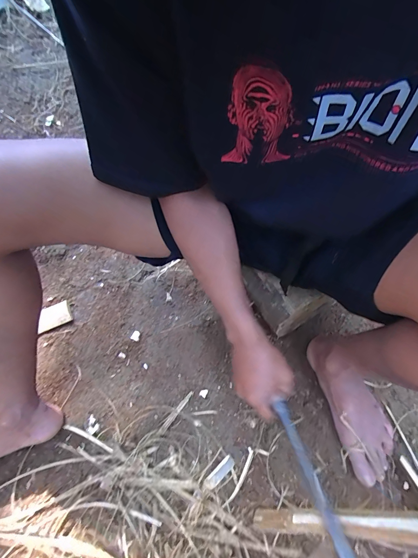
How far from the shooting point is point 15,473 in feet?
1.759

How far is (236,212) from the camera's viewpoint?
38.4 centimetres

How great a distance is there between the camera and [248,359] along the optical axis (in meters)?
0.417

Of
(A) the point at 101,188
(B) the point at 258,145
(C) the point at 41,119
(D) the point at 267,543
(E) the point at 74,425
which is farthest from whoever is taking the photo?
(C) the point at 41,119

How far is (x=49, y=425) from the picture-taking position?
531 mm

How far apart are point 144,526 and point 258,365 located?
33.0 cm

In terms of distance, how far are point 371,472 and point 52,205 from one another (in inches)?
23.75

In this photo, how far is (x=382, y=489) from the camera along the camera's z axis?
483 millimetres

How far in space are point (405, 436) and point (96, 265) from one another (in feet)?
2.255

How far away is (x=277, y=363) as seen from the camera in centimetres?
42.3

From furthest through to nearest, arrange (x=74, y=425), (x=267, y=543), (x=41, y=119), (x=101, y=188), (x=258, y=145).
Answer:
(x=41, y=119) → (x=74, y=425) → (x=267, y=543) → (x=101, y=188) → (x=258, y=145)

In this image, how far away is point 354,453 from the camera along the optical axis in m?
0.488

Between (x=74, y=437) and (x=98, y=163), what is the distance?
49.0cm

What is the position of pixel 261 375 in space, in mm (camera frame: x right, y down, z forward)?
(71, 132, 417)

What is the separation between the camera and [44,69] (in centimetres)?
93.1

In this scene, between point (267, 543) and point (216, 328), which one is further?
point (216, 328)

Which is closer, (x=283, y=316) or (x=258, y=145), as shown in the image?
(x=258, y=145)

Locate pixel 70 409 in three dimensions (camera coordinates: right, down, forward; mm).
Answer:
(-260, 244, 572)

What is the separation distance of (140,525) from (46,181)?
1.720ft

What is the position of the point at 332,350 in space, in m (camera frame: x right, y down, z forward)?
(0.203, 0.117, 0.500)

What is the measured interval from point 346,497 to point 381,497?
51 millimetres

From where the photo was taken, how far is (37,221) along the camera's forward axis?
350 millimetres
